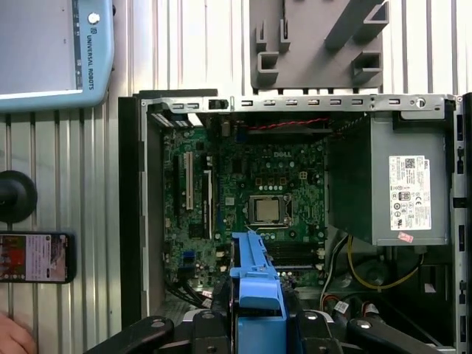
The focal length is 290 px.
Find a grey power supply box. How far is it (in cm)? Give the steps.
Pixel: (386, 188)
Opposite edges: (389, 113), (389, 245)
Span in pixels = 245 − 113 = 132 px
True span ≈ 13.8 cm
Depth = focal length × true span ÷ span in pixels = 290 × 13.8 ÷ 132 = 30.3 cm
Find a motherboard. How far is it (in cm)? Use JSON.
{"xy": [243, 185], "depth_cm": 44.2}
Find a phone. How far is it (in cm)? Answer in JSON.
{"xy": [35, 257], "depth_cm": 45.0}
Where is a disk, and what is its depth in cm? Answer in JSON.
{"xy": [254, 283], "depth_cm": 13.3}
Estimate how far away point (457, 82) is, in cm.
45.6
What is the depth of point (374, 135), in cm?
30.2
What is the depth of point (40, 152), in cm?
46.2
